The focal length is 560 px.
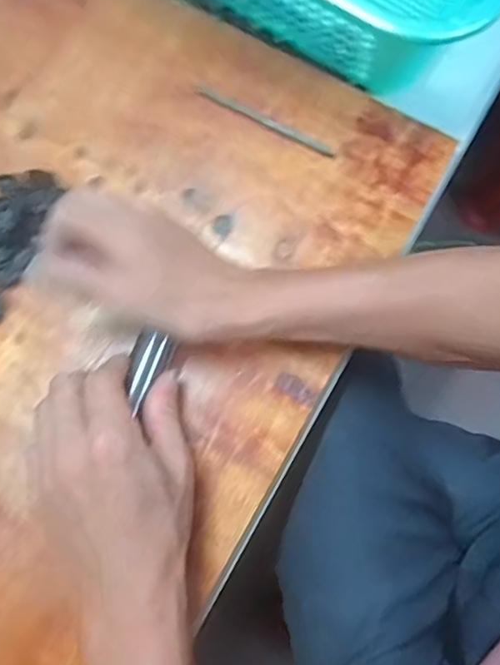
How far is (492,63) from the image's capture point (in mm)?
426

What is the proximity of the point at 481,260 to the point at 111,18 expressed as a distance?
335 mm

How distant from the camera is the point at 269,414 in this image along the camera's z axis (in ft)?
1.211

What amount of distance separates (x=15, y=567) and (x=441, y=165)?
1.302 ft

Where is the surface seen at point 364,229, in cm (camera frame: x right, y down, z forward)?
(8.2, -7.4, 39.9)

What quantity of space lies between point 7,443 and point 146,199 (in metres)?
0.192

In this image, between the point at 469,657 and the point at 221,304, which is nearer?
the point at 221,304

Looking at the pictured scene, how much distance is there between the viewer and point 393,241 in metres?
0.397

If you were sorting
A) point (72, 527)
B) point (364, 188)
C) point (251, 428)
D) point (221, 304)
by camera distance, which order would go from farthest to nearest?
point (364, 188), point (251, 428), point (221, 304), point (72, 527)

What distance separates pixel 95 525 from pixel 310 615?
0.214m

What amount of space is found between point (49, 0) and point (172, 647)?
1.530ft

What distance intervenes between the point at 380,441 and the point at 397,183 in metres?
0.191

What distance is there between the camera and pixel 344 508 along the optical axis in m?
0.406

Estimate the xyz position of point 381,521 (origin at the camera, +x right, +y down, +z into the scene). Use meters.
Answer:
(0.097, 0.141, 0.408)

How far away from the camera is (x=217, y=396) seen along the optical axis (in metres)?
0.376

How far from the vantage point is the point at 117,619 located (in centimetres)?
28.2

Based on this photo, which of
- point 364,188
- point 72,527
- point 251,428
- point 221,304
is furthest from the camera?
point 364,188

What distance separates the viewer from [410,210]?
40.4cm

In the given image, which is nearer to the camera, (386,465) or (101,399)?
(101,399)

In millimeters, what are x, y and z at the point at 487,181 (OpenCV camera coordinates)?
(427, -273, 1002)

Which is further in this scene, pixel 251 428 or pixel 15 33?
pixel 15 33

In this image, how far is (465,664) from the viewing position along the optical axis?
38.5 centimetres

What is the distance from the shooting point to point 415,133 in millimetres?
417
